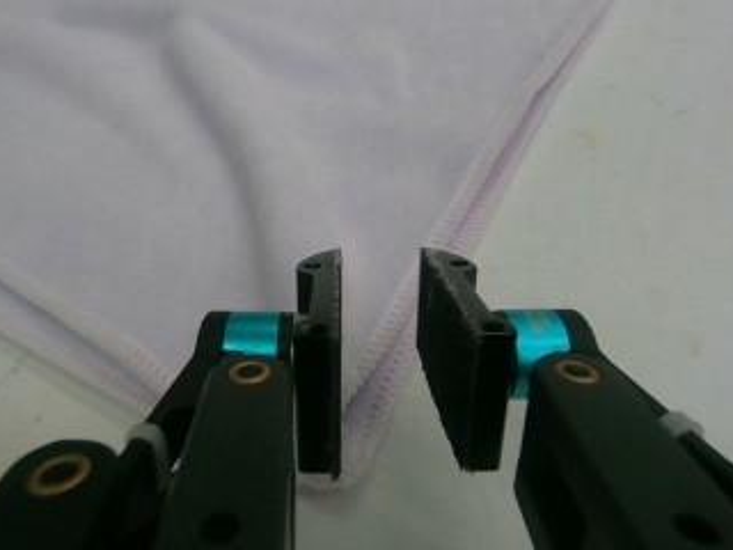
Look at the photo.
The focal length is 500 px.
* **the point at (138, 335) depth value:** 15.2 cm
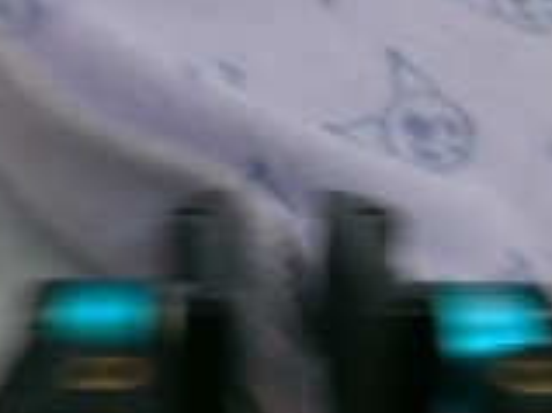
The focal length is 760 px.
* **the cloth near (512, 64) depth value:** 16.1 cm
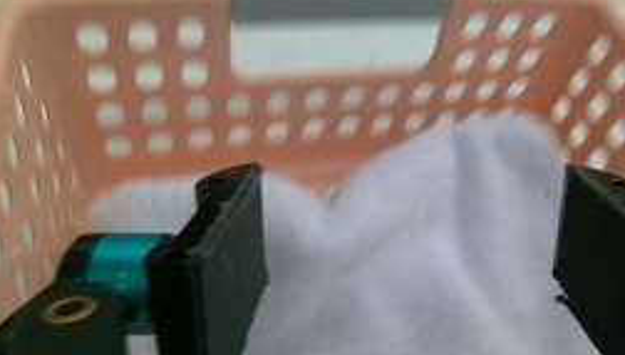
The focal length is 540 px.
* **the cloth near (430, 291) depth value:** 19.3 cm
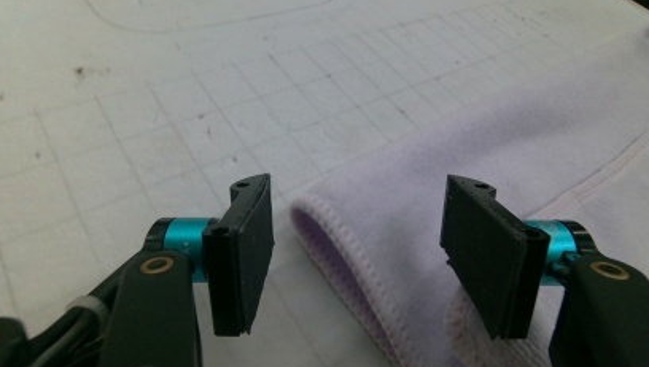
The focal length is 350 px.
* **the point at (43, 269) depth value:** 9.5 cm
